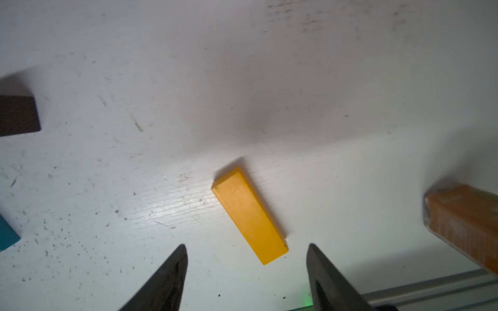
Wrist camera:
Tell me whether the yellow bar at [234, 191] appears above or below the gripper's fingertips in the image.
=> above
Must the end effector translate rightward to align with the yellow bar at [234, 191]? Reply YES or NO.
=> NO
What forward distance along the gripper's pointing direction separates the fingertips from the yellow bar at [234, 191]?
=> about 5.8 centimeters
